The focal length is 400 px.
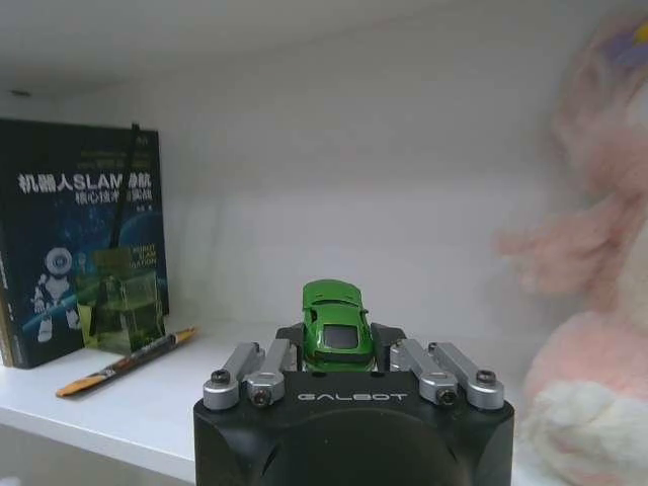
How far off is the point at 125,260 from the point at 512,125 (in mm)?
416

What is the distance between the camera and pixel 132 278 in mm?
419

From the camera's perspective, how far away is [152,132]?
0.508 m

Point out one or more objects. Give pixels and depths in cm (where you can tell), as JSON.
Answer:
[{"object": "green glass bottle", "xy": [127, 304]}, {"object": "orange pencil", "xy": [127, 359], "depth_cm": 39.3}, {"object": "tiny green toy car", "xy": [335, 321]}]

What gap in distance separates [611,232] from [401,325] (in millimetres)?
221

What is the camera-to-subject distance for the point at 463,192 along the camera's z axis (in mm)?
380

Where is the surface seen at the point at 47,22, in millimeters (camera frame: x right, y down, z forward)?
(-232, -190, 334)

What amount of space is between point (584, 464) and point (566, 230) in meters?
0.145

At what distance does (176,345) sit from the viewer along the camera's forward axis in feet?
1.457

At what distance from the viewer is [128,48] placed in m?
0.402

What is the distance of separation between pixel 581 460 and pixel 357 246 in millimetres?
278

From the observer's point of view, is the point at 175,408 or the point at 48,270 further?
the point at 48,270

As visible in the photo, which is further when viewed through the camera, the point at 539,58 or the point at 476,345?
the point at 476,345

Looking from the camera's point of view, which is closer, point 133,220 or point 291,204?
point 291,204

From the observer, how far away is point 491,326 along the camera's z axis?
1.283 feet

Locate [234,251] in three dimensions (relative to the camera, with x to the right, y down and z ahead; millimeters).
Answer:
(-108, 7, 504)

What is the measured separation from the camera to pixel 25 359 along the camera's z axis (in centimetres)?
40.9

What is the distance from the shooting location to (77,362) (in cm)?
41.8
